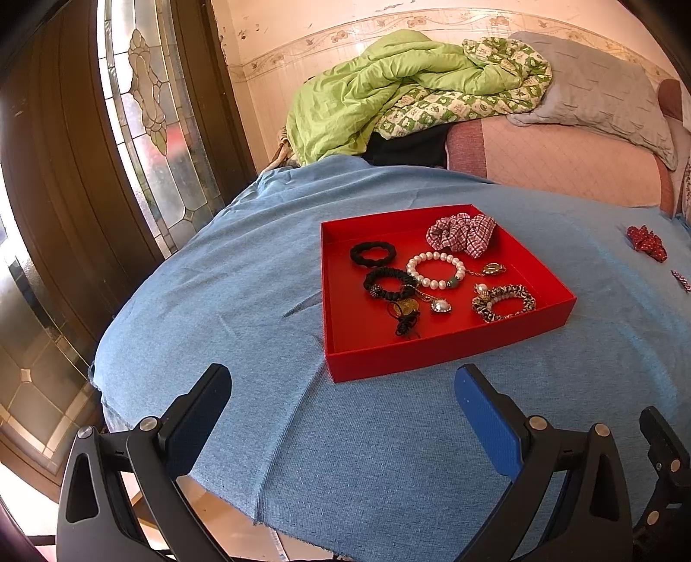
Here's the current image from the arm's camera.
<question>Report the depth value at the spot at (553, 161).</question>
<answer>Roughly 46.6 centimetres from the viewpoint.</answer>
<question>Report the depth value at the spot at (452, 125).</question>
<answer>Roughly 58.1 centimetres from the viewpoint.</answer>
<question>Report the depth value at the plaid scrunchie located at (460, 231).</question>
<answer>Roughly 31.4 centimetres from the viewpoint.</answer>
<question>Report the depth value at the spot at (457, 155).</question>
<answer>Roughly 61.0 centimetres from the viewpoint.</answer>
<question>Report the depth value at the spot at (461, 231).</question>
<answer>Roughly 31.4 centimetres from the viewpoint.</answer>
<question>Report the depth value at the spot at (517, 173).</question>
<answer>Roughly 53.2 centimetres from the viewpoint.</answer>
